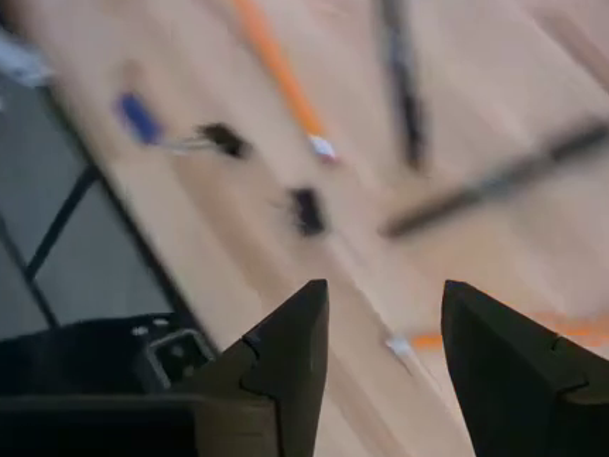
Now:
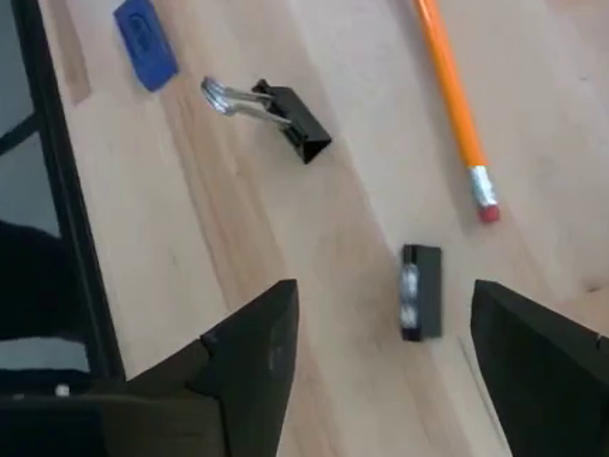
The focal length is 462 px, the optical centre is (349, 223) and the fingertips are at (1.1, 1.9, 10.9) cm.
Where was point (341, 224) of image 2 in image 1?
[266, 191]
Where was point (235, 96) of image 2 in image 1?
[196, 140]
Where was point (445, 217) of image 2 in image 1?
[311, 168]
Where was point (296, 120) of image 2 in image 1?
[229, 142]
